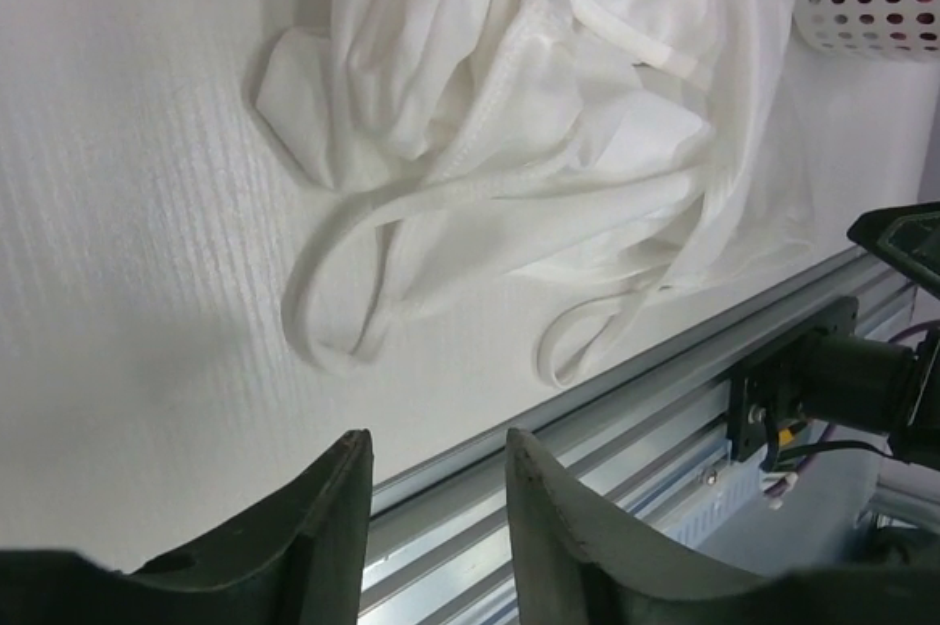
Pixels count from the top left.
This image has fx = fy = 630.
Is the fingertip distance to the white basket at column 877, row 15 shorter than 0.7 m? Yep.
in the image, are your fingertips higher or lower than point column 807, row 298 Lower.
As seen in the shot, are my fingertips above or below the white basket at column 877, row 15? Below.
